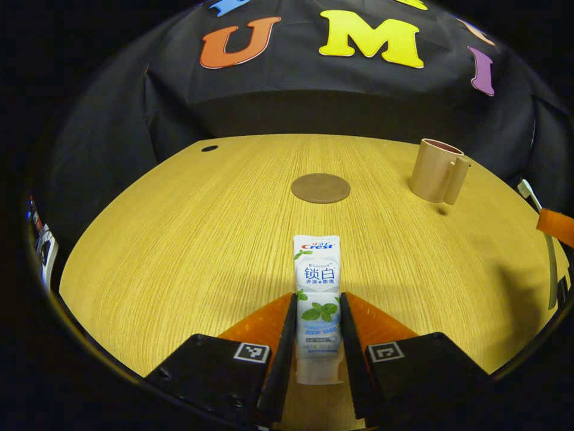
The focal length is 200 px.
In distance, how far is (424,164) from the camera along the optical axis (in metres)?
0.219

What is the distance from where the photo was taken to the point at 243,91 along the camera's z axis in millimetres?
474

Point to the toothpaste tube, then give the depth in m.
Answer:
(316, 299), 0.119 m

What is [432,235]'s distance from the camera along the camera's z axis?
18.9 centimetres

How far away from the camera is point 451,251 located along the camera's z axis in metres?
0.164

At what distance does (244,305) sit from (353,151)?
17.36 inches

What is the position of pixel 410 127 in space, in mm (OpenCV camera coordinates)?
(395, -341, 477)

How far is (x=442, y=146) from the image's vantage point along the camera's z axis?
0.698 feet

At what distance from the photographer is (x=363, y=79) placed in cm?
40.0

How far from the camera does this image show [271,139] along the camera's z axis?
0.533 metres

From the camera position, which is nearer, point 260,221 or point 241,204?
point 260,221

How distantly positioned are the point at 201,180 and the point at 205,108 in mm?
389

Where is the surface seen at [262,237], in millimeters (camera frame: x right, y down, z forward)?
(-28, 28, 213)

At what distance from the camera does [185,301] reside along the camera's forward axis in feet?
0.488

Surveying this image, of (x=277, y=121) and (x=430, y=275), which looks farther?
(x=277, y=121)

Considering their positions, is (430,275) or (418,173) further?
(418,173)

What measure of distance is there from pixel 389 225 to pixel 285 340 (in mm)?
194

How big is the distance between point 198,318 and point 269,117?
1.989 feet
